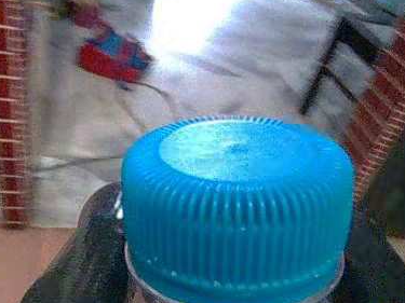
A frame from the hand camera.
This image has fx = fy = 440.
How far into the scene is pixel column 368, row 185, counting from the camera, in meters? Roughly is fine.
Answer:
1.14 m or so.
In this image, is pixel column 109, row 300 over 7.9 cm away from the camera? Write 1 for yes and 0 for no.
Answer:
0
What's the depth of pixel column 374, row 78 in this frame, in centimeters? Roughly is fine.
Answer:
The depth is 114 cm.
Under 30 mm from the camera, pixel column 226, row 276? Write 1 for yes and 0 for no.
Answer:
0
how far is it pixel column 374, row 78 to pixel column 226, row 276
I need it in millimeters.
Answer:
About 1178 mm.
